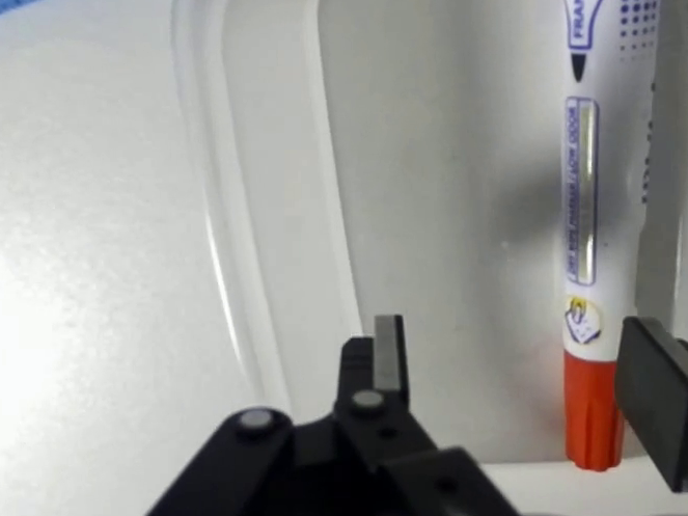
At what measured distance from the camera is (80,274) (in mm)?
223

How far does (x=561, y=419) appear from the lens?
22.1 cm

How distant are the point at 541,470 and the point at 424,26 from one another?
5.35 inches

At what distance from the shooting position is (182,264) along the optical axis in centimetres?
21.7

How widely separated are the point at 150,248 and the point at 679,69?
0.476ft

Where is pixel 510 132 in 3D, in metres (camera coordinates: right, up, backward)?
(0.042, 0.031, -0.189)

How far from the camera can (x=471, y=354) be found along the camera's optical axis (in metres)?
0.216

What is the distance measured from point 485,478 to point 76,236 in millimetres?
155

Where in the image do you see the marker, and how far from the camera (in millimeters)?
(602,181), 174 millimeters

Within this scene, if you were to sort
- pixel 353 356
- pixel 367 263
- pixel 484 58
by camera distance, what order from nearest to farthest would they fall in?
pixel 353 356, pixel 484 58, pixel 367 263

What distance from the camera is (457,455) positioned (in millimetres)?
104

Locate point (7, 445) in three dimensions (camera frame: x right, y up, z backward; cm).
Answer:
(-11.0, -6.2, -25.4)

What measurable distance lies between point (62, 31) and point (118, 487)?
0.145 metres

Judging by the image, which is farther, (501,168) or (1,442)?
(1,442)

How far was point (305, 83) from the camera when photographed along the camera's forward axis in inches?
7.53

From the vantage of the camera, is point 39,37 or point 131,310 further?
point 131,310

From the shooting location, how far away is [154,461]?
248mm

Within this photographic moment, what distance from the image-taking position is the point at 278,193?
204mm

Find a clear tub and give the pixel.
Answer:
(220, 150)
